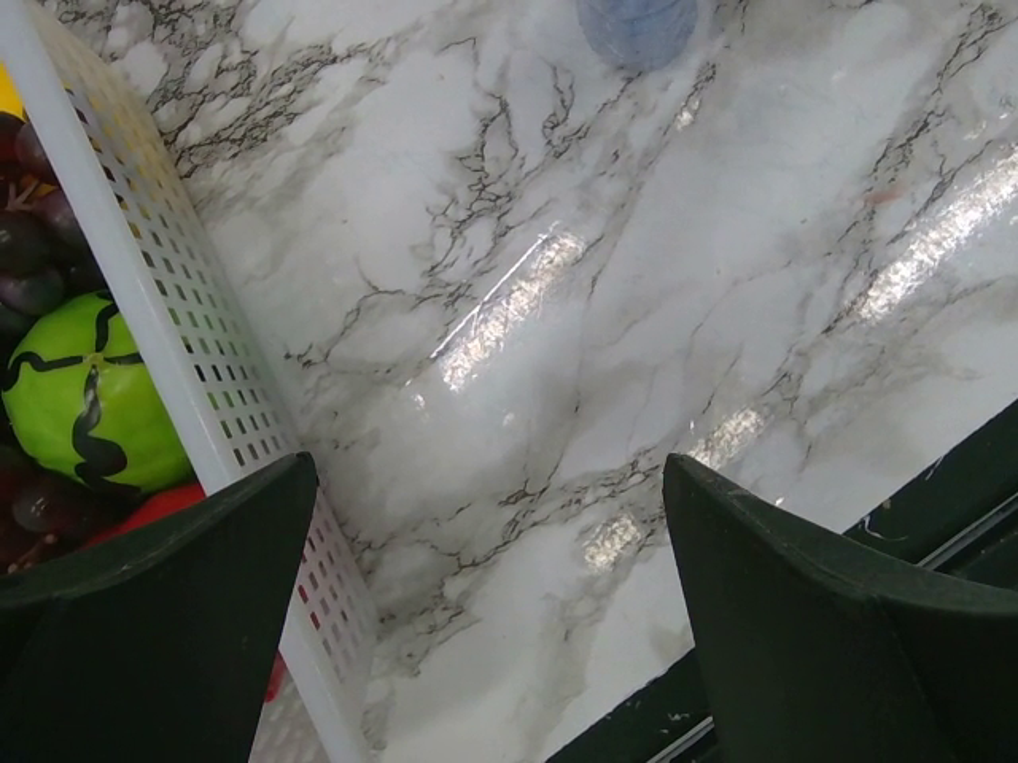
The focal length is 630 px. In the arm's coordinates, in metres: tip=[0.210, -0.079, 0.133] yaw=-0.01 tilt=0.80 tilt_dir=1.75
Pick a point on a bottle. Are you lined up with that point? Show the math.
Bottle: pixel (638, 35)
Spot straight below the gripper: (553, 405)
Offset right in the picture: about 0.035 m
Offset up in the picture: about 0.146 m
Picture right, in the arm's axes = (cos(yaw), sin(yaw)) = (cos(-0.01), sin(-0.01)) = (1.000, -0.010)
Picture up, in the arm's axes = (-sin(yaw), cos(yaw)) = (0.010, 1.000)
Move = offset right * picture right + offset up * picture up = 0.035 * (1.000, -0.010) + 0.146 * (0.010, 1.000) = (0.036, 0.146) m
Target = tip + move = (0.210, -0.079) + (0.036, 0.146) = (0.246, 0.067) m
Length of the move = sqrt(0.036^2 + 0.146^2) = 0.150 m
Lined up (within 0.02 m)? 0.150 >= 0.02, so no
